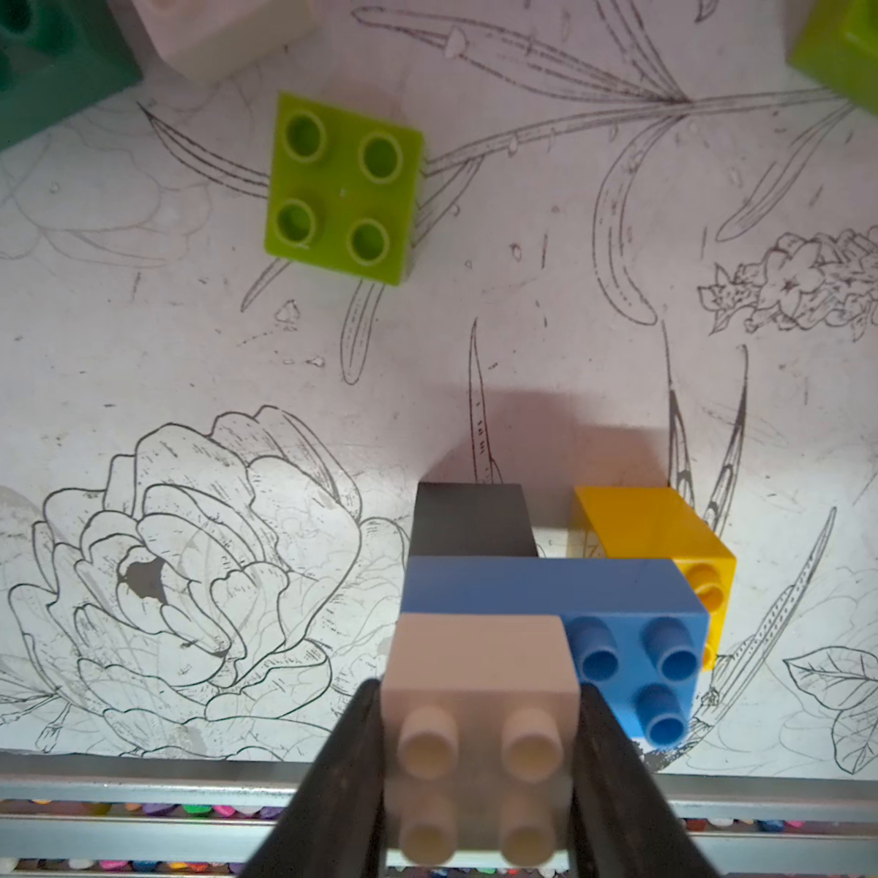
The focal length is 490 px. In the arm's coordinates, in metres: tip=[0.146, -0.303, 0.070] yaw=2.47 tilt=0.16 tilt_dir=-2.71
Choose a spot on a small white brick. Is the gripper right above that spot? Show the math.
Small white brick: pixel (481, 693)
Going straight down, the gripper lands at: (482, 710)
Gap right in the image: about -0.001 m
Gap up in the image: about 0.019 m
Image right, in the arm's axes = (cos(yaw), sin(yaw)) = (cos(2.47), sin(2.47)) = (-0.783, 0.622)
Image up, in the arm's axes = (-sin(yaw), cos(yaw)) = (-0.622, -0.783)
Move = gap right * image right + gap up * image up = -0.001 * (-0.783, 0.622) + 0.019 * (-0.622, -0.783) = (-0.011, -0.015) m
Target = tip + move = (0.146, -0.303) + (-0.011, -0.015) = (0.135, -0.318) m
Distance to move = sqrt((-0.011)^2 + (-0.015)^2) = 0.019 m
Lined up (within 0.02 m)? 0.019 < 0.02, so yes
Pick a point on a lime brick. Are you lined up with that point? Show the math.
Lime brick: pixel (344, 169)
Going straight down, the gripper lands at: (482, 710)
Gap right in the image: about -0.025 m
Gap up in the image: about 0.095 m
Image right, in the arm's axes = (cos(yaw), sin(yaw)) = (cos(2.47), sin(2.47)) = (-0.783, 0.622)
Image up, in the arm's axes = (-sin(yaw), cos(yaw)) = (-0.622, -0.783)
Move = gap right * image right + gap up * image up = -0.025 * (-0.783, 0.622) + 0.095 * (-0.622, -0.783) = (-0.040, -0.090) m
Target = tip + move = (0.146, -0.303) + (-0.040, -0.090) = (0.106, -0.393) m
Distance to move = sqrt((-0.040)^2 + (-0.090)^2) = 0.098 m
Lined up (within 0.02 m)? 0.098 >= 0.02, so no
